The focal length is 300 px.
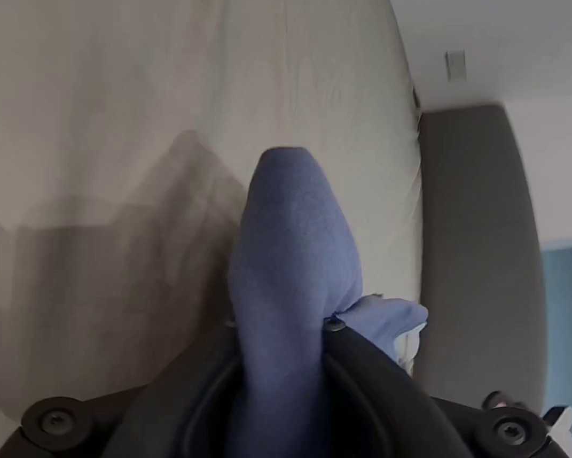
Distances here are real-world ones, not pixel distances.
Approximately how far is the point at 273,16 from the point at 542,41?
5.274 feet

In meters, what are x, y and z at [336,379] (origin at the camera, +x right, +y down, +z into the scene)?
(0.013, 0.042, 0.078)

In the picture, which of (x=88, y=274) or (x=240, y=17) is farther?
(x=240, y=17)

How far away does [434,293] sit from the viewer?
42.16 inches

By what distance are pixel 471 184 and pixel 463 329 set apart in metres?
0.632

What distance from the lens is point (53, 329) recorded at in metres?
0.076

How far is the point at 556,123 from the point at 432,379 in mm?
1380

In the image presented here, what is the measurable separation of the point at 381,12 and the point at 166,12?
2.760ft

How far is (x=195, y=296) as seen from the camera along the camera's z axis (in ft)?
0.432

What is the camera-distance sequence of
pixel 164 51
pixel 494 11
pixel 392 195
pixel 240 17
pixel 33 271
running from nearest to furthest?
pixel 33 271, pixel 164 51, pixel 240 17, pixel 392 195, pixel 494 11

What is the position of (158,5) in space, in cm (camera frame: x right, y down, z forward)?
(-5.7, -9.3, 9.8)

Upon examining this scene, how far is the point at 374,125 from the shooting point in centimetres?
44.9

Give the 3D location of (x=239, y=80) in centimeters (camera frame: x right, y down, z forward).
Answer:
(-2.7, -8.1, 15.4)

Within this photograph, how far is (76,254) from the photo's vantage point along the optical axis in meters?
0.085

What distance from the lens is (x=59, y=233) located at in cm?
7.9

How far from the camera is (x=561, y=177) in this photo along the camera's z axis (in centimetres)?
100.7

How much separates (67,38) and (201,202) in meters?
0.088

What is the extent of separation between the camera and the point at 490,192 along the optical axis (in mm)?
1113

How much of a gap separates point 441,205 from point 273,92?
4.057 ft

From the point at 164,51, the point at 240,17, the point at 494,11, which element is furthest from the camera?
the point at 494,11

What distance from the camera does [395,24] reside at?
98.3 cm

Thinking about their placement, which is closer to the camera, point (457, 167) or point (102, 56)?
point (102, 56)
